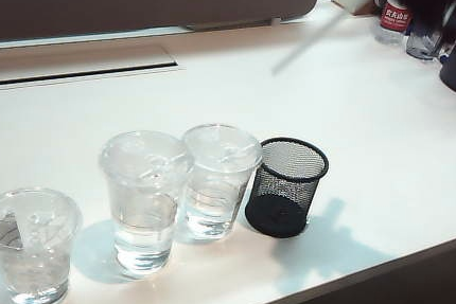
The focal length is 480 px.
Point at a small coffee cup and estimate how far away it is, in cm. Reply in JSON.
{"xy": [30, 244], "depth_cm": 44.8}
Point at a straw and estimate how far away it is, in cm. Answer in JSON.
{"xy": [312, 40], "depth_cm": 112.3}
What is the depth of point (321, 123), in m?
0.856
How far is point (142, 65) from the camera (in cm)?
94.8
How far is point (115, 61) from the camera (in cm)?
94.2
